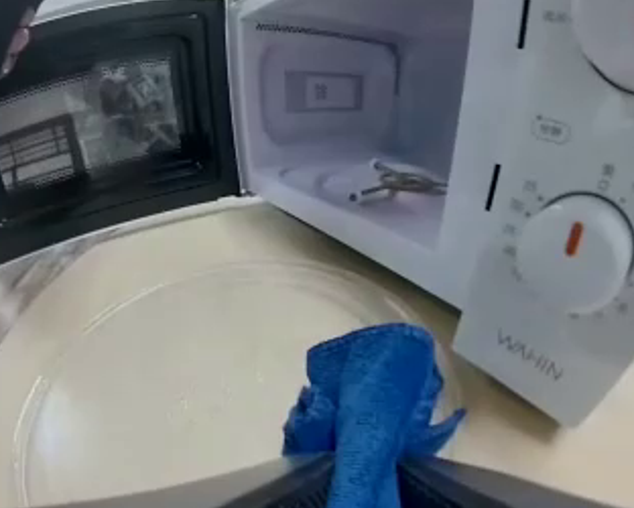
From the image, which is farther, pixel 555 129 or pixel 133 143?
pixel 133 143

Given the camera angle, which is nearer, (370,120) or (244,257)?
(244,257)

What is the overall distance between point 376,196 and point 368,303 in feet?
0.459

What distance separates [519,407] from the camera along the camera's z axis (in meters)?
0.140

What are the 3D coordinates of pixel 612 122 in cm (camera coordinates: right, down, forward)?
(10.2, -5.2, 7.8)

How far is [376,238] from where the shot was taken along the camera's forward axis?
23.8 centimetres

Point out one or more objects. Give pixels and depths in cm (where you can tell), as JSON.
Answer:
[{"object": "glass plate", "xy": [145, 362]}, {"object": "blue cloth", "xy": [362, 498]}, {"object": "control panel", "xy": [608, 108], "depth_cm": 7.8}]

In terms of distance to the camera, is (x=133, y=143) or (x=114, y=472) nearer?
(x=114, y=472)

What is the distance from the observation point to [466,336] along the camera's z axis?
14.5 centimetres

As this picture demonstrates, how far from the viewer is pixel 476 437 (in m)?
0.130

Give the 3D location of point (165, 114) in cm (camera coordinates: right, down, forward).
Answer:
(-18.0, -16.7, 34.9)

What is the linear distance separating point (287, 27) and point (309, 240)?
0.270m

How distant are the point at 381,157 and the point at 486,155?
0.353 metres

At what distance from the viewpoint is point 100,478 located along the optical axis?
12.4 centimetres

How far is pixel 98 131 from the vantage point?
0.323 meters

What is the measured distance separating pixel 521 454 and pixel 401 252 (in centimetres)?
15.2

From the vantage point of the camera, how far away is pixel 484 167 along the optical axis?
0.475 feet

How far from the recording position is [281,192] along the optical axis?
34.8cm
